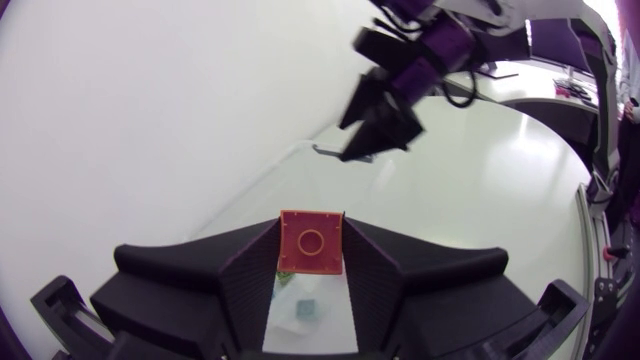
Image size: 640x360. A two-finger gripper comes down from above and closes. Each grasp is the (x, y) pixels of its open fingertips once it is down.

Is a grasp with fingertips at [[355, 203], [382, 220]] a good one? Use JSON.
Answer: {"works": true}

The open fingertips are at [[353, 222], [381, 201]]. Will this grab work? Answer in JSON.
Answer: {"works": false, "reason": "finger_hits_object"}

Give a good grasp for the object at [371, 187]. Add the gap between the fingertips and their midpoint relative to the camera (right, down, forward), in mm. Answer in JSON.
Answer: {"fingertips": [[360, 198], [388, 213]], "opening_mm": 48, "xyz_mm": [81, 55, 280]}

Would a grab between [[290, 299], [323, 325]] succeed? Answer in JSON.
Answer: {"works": true}

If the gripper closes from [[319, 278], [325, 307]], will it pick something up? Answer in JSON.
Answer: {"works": false, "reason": "slips"}

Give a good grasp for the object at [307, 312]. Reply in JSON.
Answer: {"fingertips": [[293, 322], [323, 301]]}

